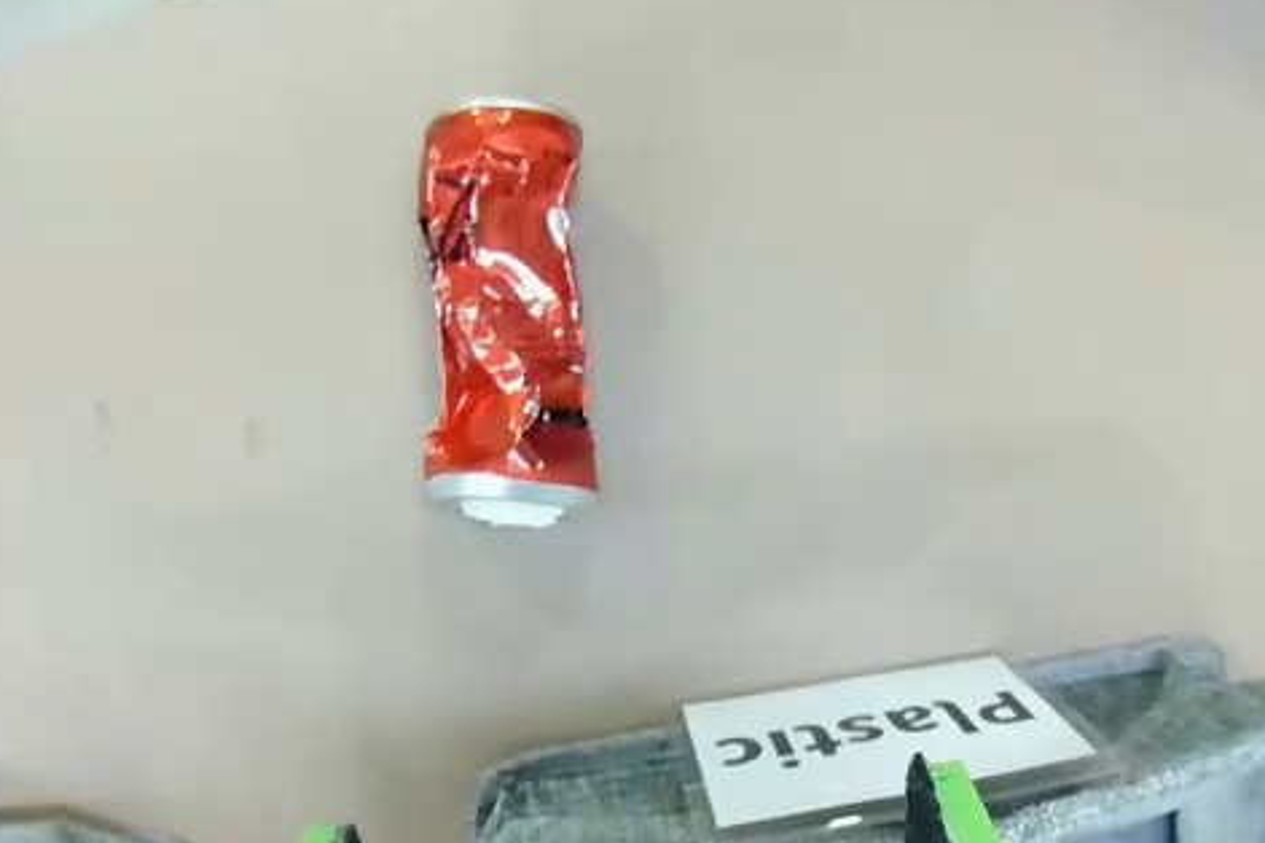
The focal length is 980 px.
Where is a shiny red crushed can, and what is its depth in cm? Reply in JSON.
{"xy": [508, 438], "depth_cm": 27.8}
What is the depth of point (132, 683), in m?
0.319
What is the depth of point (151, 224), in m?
0.326
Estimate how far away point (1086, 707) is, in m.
0.290
